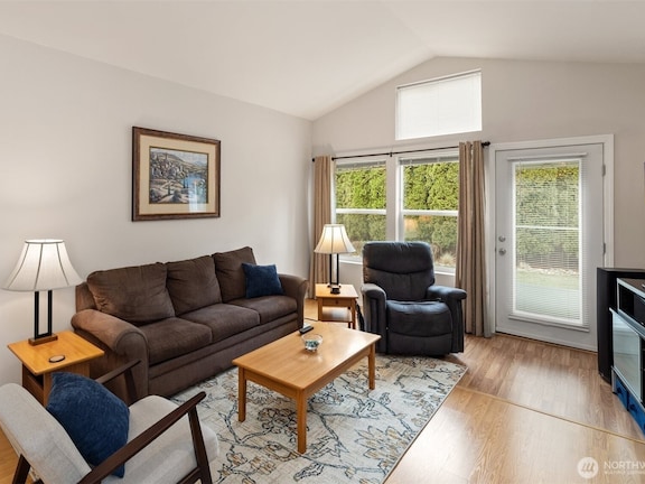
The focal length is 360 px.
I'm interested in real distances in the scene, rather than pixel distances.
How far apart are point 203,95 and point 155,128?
708 millimetres

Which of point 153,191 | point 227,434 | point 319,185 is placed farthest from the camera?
point 319,185

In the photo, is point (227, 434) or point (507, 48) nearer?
point (227, 434)

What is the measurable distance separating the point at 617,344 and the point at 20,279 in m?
4.21

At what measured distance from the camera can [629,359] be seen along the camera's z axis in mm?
2439

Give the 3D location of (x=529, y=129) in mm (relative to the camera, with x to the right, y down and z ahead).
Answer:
(2174, -1184, 3815)

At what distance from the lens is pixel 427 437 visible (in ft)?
7.41

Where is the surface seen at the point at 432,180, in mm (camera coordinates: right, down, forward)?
(1385, -766, 4551)

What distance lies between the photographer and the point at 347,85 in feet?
15.2

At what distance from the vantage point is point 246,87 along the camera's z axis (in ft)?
13.4

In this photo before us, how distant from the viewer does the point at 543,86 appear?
372 centimetres

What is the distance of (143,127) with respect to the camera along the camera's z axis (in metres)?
3.41

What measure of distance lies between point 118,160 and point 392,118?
3264 mm

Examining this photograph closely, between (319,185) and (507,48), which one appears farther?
(319,185)

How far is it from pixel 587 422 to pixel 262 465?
210cm

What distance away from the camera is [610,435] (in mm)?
2248

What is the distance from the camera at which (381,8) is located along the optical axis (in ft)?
10.7

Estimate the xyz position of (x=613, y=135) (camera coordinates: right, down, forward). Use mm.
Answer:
(2724, -1002, 3398)

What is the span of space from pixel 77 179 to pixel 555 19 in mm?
4042

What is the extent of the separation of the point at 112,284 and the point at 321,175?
10.5 ft

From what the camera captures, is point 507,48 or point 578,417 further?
point 507,48

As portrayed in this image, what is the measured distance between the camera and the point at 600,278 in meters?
2.97

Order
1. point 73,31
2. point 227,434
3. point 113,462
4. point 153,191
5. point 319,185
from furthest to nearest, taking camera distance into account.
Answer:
point 319,185 > point 153,191 > point 73,31 > point 227,434 > point 113,462
